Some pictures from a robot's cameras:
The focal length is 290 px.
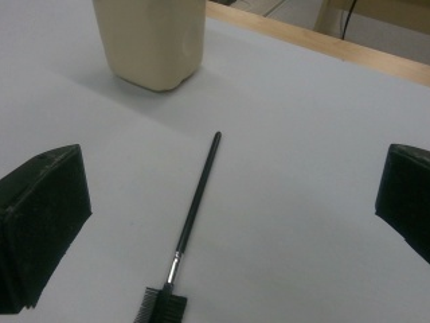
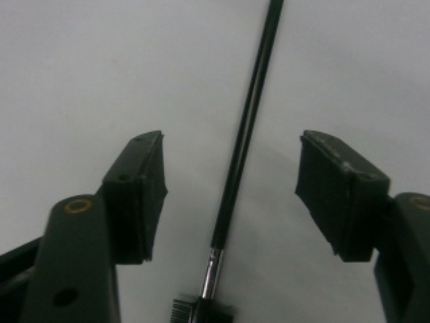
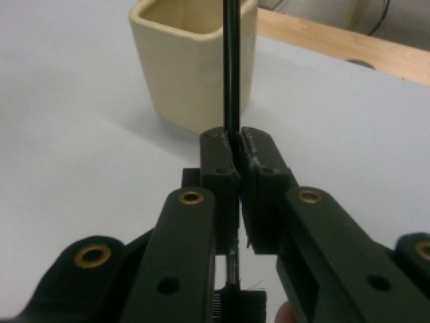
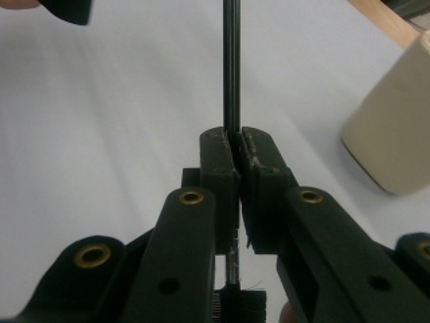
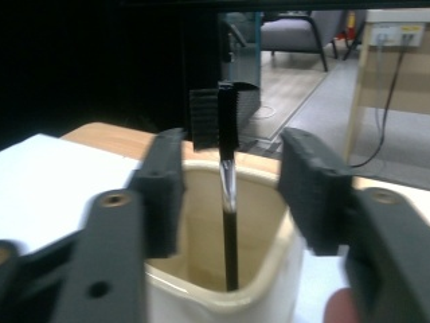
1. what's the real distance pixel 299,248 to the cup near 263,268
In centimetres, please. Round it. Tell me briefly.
Best guess: 4 centimetres.
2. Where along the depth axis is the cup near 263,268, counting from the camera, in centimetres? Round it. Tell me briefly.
Close to 11 centimetres.
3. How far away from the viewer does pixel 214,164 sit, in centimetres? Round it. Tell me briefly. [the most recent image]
It's 17 centimetres away.
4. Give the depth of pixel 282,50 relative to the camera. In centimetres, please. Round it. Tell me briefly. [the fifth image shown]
Approximately 303 centimetres.
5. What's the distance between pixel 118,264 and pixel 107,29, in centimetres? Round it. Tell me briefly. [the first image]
Roughly 20 centimetres in a straight line.
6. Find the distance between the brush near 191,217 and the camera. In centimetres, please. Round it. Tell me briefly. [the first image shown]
Its depth is about 20 centimetres.
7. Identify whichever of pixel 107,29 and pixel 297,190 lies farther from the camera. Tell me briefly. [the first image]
Farther: pixel 107,29
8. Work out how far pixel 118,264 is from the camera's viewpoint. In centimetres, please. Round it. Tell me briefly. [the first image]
Looks like 18 centimetres.
